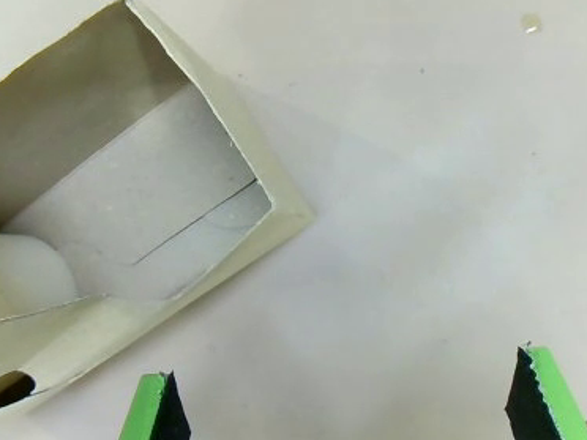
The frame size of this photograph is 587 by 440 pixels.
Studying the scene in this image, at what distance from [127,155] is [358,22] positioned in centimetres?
12.0

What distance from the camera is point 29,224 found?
0.261 meters

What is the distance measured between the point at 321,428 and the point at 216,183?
0.114 meters

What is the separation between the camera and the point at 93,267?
0.253 m

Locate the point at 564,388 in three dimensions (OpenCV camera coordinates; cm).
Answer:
(5.7, 3.6, 10.9)

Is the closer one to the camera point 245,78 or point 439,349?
point 439,349

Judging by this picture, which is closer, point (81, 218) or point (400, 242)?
point (400, 242)

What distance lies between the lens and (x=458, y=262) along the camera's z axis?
8.92 inches

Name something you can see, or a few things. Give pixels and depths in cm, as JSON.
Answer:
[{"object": "carrier", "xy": [79, 98], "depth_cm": 20.7}]

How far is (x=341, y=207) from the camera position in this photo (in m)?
0.237

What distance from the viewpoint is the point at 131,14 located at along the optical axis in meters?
0.177

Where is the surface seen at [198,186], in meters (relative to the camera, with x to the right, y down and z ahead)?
(-0.042, -0.015, 0.248)

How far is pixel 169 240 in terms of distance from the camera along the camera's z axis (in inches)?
9.77

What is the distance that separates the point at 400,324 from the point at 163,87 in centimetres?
14.3

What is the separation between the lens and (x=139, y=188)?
25.2 cm

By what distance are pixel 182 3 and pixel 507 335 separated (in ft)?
0.686

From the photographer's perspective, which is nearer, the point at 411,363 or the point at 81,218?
the point at 411,363

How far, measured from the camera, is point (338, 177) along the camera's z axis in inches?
9.36
